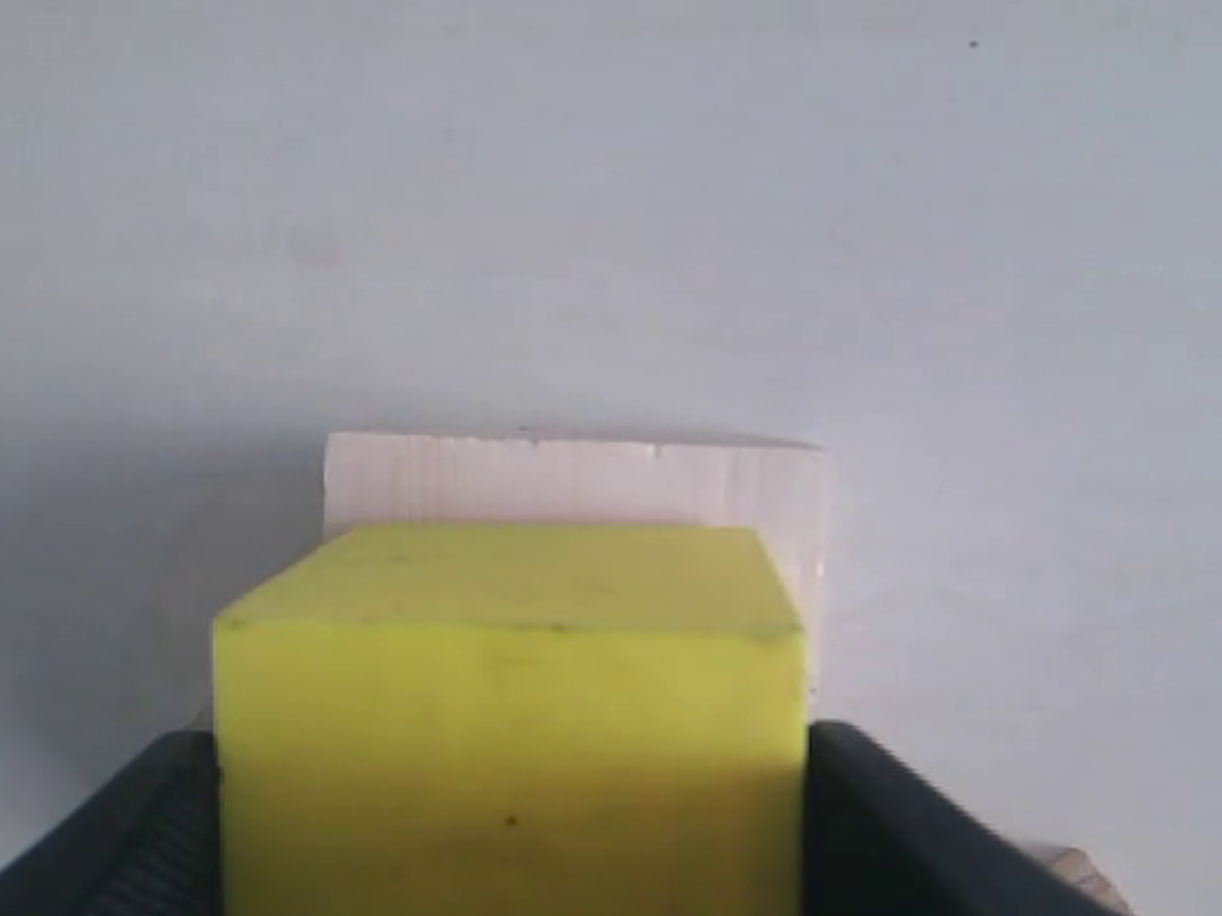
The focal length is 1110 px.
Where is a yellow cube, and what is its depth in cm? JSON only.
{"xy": [513, 742], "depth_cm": 10.2}
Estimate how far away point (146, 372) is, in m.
0.281
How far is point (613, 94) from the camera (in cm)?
25.2
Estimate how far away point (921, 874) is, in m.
0.082
